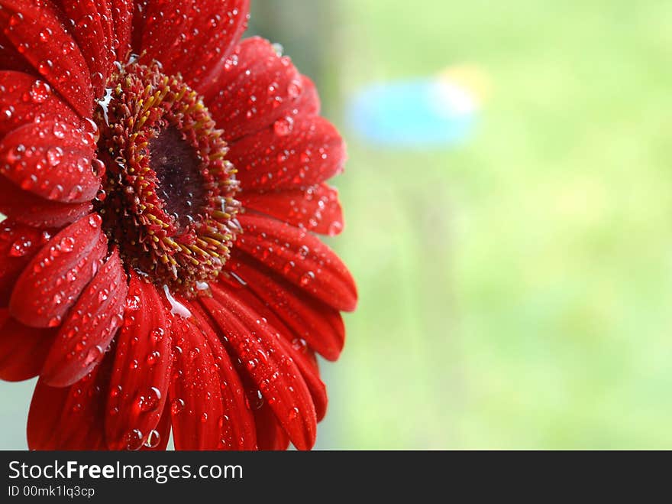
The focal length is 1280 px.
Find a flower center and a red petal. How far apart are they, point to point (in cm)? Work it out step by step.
Flower center: at (166, 178), depth ≈ 21.8 cm
Red petal: at (139, 369), depth ≈ 17.9 cm
Offset in the image plane ≈ 2.9 cm
Depth offset = 21.8 − 17.9 = 3.9 cm
Total distance = √(offset in the image plane² + depth offset²) = √(2.9² + 3.9²) = 4.9 cm
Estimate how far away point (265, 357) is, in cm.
20.0
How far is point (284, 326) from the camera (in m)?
0.212
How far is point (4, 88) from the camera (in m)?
0.171
